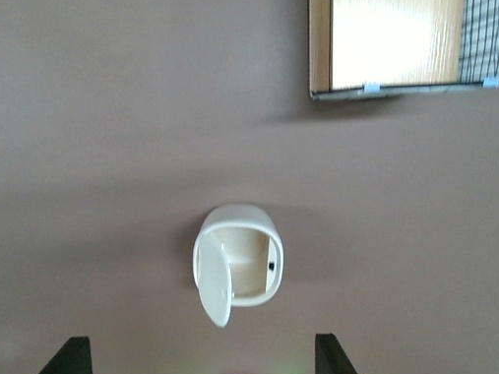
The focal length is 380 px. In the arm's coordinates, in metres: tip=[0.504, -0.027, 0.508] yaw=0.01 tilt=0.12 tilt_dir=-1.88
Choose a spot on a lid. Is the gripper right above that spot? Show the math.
Lid: at (214, 282)
Going straight down, the gripper lands at: (237, 159)
Gap right in the image: about -0.034 m
Gap up in the image: about -0.164 m
Image right, in the arm's axes = (cos(yaw), sin(yaw)) = (cos(0.01), sin(0.01)) = (1.000, 0.010)
Image up, in the arm's axes = (-sin(yaw), cos(yaw)) = (-0.010, 1.000)
Move = gap right * image right + gap up * image up = -0.034 * (1.000, 0.010) + (-0.164) * (-0.010, 1.000) = (-0.032, -0.164) m
New position = tip + move = (0.504, -0.027) + (-0.032, -0.164) = (0.472, -0.191) m
Distance to move = sqrt((-0.032)^2 + (-0.164)^2) = 0.167 m
Lined up (within 0.02 m)? 0.167 >= 0.02, so no
